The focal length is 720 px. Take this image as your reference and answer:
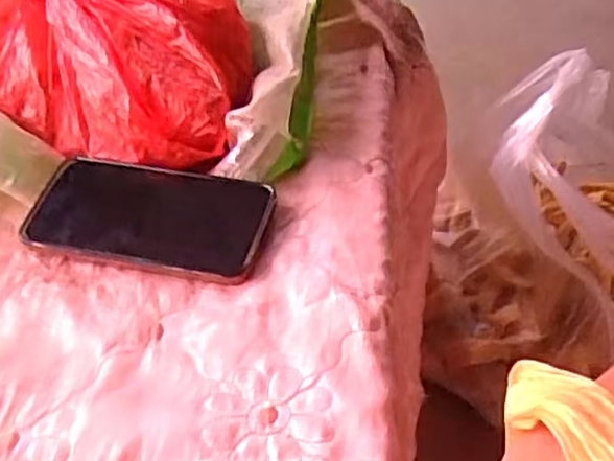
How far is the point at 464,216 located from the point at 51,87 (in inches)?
17.65

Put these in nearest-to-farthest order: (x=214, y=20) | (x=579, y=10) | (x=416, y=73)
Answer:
(x=214, y=20)
(x=416, y=73)
(x=579, y=10)

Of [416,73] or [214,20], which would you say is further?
[416,73]

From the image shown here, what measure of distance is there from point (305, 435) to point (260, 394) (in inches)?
1.46

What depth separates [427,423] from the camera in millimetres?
726

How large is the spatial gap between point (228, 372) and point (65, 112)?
0.251 meters

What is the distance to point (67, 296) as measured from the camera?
475mm

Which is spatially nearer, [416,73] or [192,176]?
[192,176]

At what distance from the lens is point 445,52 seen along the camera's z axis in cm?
147.4

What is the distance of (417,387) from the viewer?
63.1 cm

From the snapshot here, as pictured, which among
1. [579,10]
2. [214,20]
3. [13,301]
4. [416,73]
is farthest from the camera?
[579,10]

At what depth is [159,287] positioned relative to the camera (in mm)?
471

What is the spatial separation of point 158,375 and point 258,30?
1.035ft

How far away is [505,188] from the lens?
530 mm

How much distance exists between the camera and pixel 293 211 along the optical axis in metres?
0.499

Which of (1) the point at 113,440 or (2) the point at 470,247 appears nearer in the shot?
(1) the point at 113,440

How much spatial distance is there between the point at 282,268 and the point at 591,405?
0.297 metres

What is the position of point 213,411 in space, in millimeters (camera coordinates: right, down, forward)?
(-50, 99, 400)

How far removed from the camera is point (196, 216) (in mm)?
493

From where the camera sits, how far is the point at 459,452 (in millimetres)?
715

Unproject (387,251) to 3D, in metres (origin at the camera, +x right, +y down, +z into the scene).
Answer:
(0.055, 0.014, 0.472)

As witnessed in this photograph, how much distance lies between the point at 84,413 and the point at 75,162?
0.639 ft

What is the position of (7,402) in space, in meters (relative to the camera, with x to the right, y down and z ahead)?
(-0.167, 0.098, 0.424)
